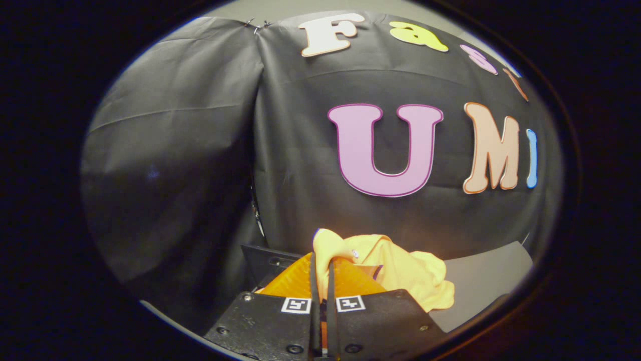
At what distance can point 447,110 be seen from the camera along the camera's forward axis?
0.959 ft

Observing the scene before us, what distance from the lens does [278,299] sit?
60 mm

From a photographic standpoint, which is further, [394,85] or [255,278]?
[255,278]

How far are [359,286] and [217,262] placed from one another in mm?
482

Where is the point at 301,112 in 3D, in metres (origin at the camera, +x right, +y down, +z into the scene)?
(-0.068, -0.257, 0.444)

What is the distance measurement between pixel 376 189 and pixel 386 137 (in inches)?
6.69

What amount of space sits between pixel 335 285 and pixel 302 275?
0.084ft

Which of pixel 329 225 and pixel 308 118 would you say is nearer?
pixel 308 118

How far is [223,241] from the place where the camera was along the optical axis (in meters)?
0.390

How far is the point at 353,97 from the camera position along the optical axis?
0.380 meters

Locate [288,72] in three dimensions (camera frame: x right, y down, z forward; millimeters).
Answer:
(-114, -419, 390)

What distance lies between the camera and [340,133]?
1.431ft

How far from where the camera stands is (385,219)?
0.469 metres

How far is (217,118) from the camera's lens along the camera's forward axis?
0.304 meters

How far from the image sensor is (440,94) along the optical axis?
0.283 metres

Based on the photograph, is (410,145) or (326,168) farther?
(326,168)

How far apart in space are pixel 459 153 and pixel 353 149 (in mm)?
308
